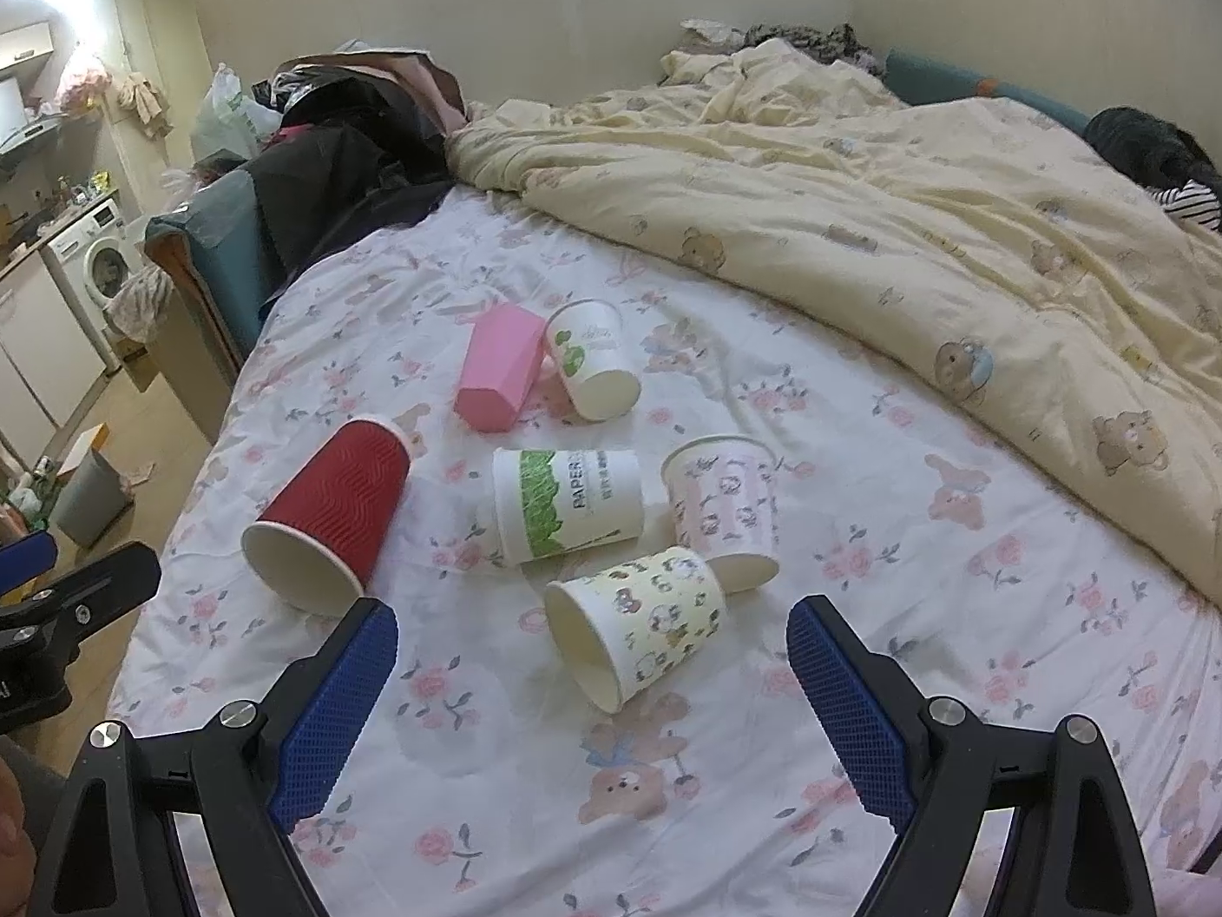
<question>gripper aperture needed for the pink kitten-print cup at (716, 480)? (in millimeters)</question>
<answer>57 mm</answer>
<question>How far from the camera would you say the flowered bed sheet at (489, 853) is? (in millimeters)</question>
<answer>201 mm</answer>
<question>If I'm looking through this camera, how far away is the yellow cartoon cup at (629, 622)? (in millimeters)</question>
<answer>226 mm</answer>
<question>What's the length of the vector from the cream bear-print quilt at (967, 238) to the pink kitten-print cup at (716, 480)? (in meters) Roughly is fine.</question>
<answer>0.45 m</answer>
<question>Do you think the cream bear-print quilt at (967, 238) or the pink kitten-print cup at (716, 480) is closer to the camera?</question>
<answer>the pink kitten-print cup</answer>
